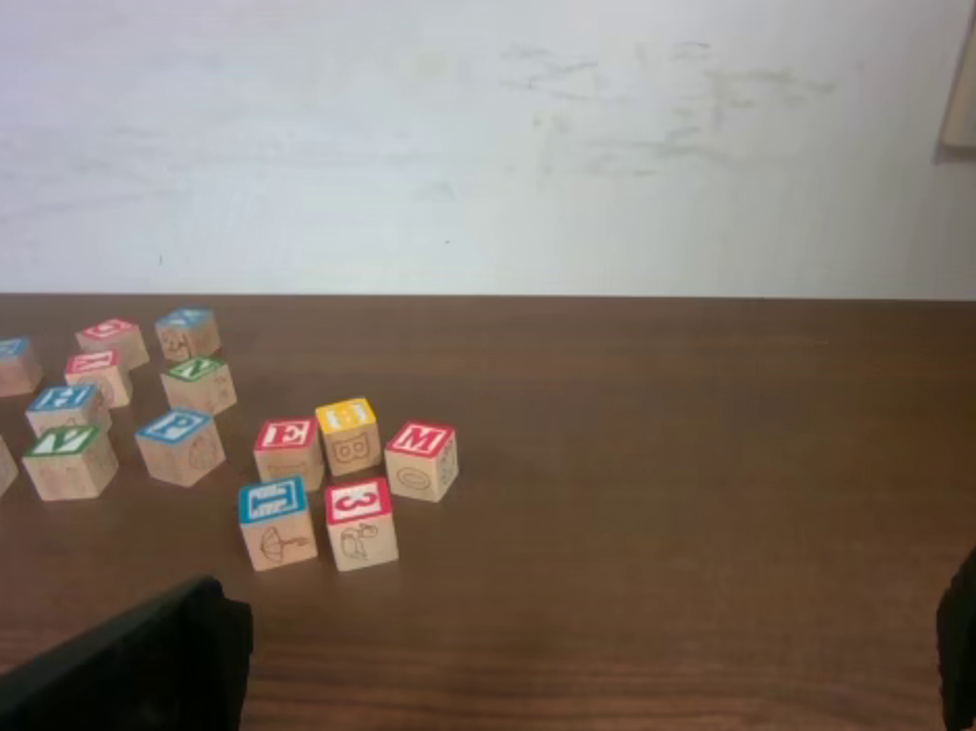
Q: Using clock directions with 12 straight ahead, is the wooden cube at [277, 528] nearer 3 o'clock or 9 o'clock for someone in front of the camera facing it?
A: 3 o'clock
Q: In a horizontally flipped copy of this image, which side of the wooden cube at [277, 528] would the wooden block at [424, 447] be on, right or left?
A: left
